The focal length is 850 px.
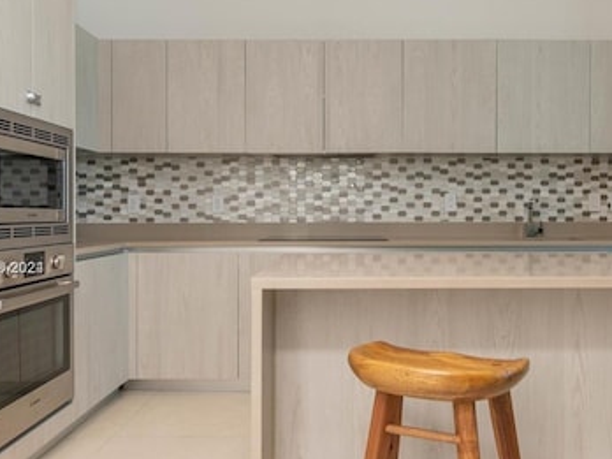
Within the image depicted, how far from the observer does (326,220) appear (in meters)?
5.02

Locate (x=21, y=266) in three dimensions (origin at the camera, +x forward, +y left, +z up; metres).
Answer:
(3.04, 0.98, -0.13)

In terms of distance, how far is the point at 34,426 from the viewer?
319 cm

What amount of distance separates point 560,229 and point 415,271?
3.20 meters

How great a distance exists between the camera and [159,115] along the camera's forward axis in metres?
4.74

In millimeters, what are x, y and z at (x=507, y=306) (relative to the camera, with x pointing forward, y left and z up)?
(2248, -542, -208)

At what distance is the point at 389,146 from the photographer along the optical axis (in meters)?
4.65

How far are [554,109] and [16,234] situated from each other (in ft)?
9.55

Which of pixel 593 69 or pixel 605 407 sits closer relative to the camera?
pixel 605 407

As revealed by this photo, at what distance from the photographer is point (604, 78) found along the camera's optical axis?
4565mm

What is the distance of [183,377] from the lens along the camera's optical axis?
180 inches

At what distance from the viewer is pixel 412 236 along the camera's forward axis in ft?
16.2

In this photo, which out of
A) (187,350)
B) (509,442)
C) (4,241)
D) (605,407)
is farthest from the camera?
(187,350)

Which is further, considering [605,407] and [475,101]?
[475,101]

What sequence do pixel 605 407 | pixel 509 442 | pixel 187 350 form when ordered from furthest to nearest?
1. pixel 187 350
2. pixel 605 407
3. pixel 509 442

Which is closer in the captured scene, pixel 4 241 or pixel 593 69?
pixel 4 241

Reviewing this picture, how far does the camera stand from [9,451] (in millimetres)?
2954

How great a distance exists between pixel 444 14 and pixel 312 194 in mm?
1295

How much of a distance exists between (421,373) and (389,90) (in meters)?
3.25

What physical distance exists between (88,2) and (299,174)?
1557 mm

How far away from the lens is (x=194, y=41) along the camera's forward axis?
471cm

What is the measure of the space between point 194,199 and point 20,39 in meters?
2.11

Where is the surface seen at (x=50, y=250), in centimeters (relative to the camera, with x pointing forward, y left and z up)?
(333, 97, -8)
